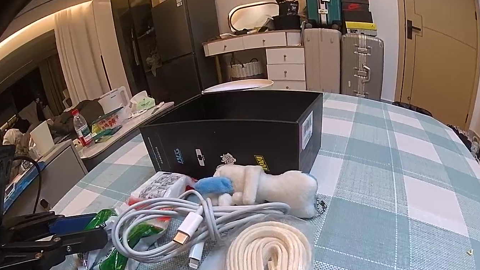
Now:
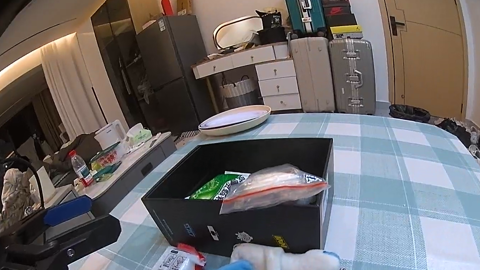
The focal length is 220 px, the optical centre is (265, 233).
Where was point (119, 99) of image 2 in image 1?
[126, 69]
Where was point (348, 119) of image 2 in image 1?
[347, 99]
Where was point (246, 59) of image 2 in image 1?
[257, 42]
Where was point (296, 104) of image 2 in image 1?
[300, 89]
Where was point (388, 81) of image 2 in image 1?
[396, 81]
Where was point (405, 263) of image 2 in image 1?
[386, 206]
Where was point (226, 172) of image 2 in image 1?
hidden
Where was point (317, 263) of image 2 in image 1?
[294, 180]
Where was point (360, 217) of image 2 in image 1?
[343, 166]
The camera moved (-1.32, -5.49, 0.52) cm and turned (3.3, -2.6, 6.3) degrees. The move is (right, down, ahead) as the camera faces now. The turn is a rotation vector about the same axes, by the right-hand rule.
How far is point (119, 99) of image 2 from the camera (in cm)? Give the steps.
In image 1: (126, 69)
Lens distortion: too large to triangulate
Depth by eye ≈ 209.6 cm
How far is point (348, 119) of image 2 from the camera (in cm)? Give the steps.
In image 1: (347, 99)
Lens distortion: too large to triangulate
Depth by eye ≈ 44.7 cm
